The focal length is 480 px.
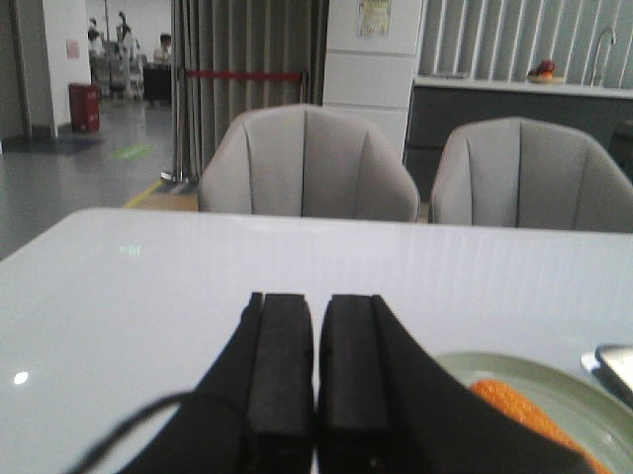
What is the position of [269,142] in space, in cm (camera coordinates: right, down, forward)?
(-11.1, -16.9, 112.8)

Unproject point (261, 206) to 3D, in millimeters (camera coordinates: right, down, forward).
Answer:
(-129, -19, 1125)

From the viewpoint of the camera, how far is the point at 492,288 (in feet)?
2.143

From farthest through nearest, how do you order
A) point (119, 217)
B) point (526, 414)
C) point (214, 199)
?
1. point (214, 199)
2. point (119, 217)
3. point (526, 414)

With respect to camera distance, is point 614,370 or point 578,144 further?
point 578,144

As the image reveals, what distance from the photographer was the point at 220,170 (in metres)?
1.052

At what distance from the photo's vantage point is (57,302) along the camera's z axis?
1.813ft

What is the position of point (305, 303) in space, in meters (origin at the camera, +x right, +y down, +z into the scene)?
(-0.003, 0.019, 0.106)

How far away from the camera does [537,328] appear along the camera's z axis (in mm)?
556

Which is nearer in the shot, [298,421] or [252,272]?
[298,421]

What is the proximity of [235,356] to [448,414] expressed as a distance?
0.037 metres

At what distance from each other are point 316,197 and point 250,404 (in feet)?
3.579

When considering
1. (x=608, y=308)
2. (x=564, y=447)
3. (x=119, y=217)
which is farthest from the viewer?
(x=119, y=217)

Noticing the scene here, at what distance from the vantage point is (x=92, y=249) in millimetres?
704

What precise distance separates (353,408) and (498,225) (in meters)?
1.195

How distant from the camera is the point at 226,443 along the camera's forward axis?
0.065 metres

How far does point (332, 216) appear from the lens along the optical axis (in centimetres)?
115.9

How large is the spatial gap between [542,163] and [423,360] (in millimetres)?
1223

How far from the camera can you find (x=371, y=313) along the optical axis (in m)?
0.105

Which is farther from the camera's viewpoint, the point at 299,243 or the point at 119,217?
the point at 119,217

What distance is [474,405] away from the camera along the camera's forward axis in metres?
0.072

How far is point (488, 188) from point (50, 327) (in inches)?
38.41

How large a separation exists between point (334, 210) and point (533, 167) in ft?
1.628
